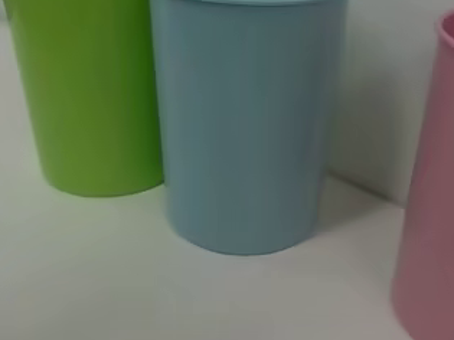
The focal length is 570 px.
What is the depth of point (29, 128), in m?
0.70
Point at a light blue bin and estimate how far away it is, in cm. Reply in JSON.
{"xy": [248, 79], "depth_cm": 41.3}
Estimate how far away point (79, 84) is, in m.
0.51
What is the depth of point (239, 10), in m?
0.38
